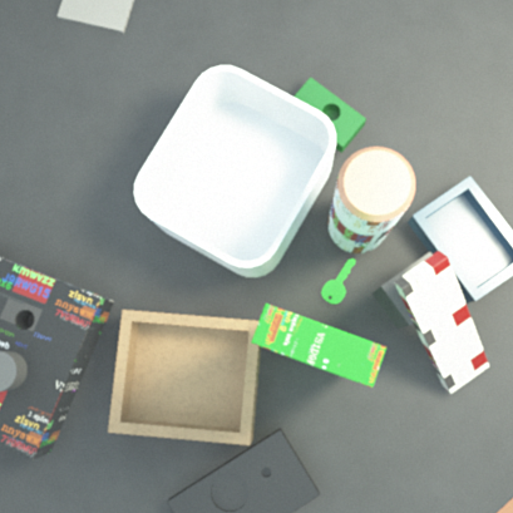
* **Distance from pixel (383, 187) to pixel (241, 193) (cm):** 17.4
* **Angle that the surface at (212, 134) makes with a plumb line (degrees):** 90
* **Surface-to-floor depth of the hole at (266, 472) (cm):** 0.5
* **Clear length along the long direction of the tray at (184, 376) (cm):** 10.0
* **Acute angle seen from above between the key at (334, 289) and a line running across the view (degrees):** 57
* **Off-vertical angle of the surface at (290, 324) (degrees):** 90
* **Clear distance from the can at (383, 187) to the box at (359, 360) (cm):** 7.9
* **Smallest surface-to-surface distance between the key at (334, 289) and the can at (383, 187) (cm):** 0.5
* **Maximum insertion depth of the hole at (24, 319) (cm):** 2.4
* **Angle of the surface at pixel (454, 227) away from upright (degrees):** 90
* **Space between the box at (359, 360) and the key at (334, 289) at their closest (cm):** 3.1
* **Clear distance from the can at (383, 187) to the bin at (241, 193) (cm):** 1.9
